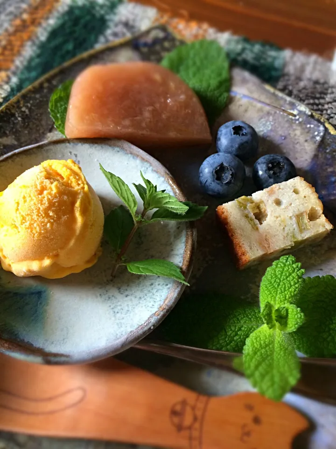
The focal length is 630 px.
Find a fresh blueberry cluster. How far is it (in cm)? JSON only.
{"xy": [232, 166], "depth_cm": 22.2}
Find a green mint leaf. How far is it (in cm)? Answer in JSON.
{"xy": [211, 322], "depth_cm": 21.2}
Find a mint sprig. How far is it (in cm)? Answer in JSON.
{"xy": [133, 220], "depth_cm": 20.9}
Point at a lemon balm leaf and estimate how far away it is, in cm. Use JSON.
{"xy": [203, 73], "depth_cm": 25.1}
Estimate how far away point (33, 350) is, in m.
0.19
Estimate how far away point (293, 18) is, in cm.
28.1
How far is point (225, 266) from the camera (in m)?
0.22
